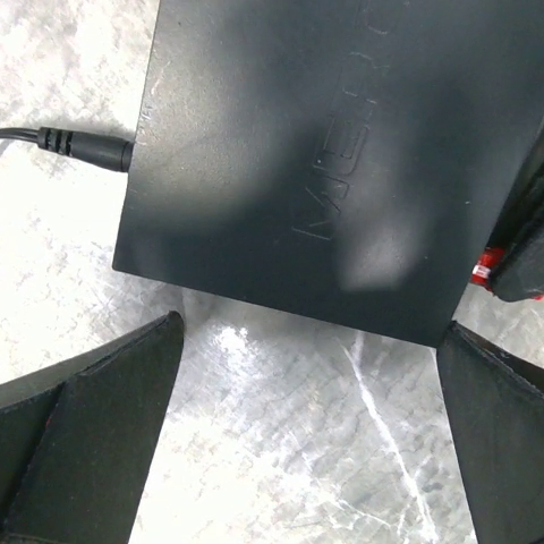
sideways offset of the black plug at (105, 152) from fingertips	left: 56 millimeters
the black plug at (105, 152) forward separation from fingertips along the gripper's axis	24 millimeters
